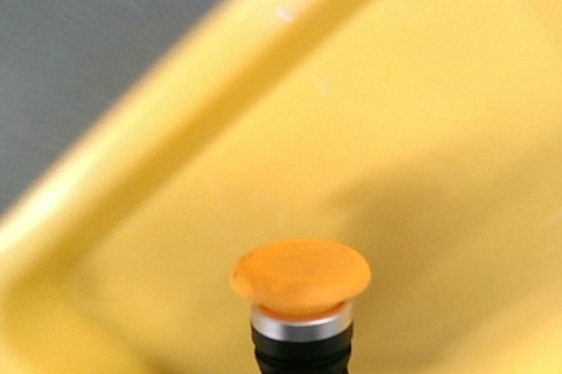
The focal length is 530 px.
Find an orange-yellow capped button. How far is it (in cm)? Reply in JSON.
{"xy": [298, 309], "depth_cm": 13.4}
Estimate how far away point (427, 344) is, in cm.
21.0
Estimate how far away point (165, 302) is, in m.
0.201
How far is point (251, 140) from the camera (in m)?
0.178
